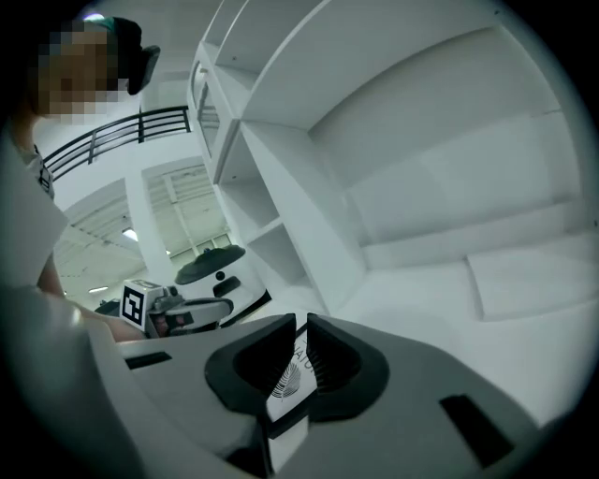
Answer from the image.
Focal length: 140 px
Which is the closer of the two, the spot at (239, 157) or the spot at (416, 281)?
spot at (416, 281)
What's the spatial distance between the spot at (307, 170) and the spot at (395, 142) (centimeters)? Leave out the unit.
24.2
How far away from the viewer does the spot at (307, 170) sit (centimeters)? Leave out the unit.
34.1
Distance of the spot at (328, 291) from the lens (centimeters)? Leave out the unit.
31.0
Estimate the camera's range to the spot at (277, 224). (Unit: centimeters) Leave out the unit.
29.8
